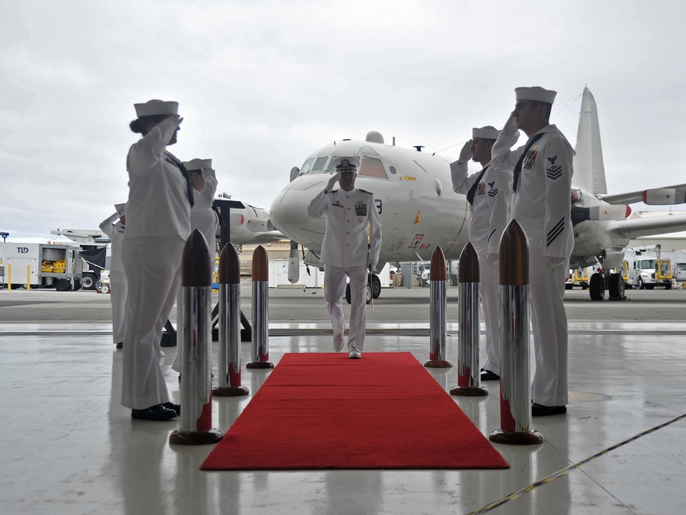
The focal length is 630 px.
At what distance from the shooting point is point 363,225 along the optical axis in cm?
646

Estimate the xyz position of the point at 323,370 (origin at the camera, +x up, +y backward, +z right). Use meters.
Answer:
(-0.96, -5.35, -0.16)

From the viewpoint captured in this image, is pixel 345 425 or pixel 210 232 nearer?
pixel 345 425

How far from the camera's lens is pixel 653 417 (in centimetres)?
355

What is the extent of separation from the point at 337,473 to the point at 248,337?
576 centimetres

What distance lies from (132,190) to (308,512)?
219 cm

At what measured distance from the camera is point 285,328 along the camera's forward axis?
9.74 metres

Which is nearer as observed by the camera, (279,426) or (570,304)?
(279,426)

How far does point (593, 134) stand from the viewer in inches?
1003

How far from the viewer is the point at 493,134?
5.48 metres

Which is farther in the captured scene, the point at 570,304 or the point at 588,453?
the point at 570,304

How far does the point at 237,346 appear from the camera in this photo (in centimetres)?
457

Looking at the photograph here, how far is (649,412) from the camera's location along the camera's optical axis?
12.1 feet

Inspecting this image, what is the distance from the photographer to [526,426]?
298 centimetres

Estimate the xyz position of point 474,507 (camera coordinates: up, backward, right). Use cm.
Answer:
(-83, -209, 43)

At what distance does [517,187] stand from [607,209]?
383cm

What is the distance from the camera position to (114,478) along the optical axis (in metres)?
2.42

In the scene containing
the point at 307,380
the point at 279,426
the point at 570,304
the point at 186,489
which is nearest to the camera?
the point at 186,489

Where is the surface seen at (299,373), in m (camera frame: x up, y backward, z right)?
(-0.96, -5.21, -0.36)

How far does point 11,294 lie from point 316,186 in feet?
75.9

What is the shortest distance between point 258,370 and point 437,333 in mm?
1636

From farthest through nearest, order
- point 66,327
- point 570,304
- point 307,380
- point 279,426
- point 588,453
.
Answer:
1. point 570,304
2. point 66,327
3. point 307,380
4. point 279,426
5. point 588,453

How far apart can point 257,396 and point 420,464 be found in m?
1.84
